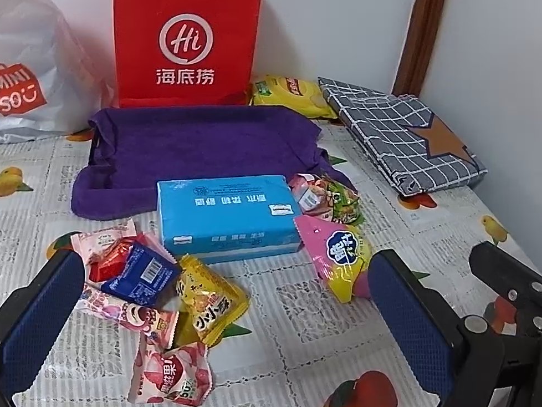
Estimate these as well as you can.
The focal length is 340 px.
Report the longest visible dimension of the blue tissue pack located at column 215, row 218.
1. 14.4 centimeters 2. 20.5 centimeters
1.

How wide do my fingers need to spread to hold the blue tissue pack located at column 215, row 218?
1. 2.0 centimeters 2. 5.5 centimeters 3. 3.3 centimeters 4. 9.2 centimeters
4.

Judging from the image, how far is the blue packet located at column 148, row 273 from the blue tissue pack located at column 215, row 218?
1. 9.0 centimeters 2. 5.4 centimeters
1.

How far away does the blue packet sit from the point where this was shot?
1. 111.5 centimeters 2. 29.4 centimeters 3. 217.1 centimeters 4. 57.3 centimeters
2.

